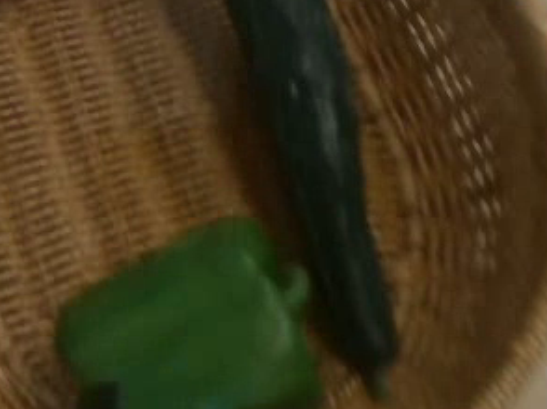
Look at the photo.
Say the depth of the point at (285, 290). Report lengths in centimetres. 38.1 cm
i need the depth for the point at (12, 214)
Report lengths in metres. 0.431 m
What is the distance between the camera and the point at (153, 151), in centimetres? 43.9 cm
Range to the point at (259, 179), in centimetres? 43.2 cm
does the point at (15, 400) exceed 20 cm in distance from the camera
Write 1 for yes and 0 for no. 1
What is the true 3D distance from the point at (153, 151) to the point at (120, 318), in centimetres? 8.9 cm
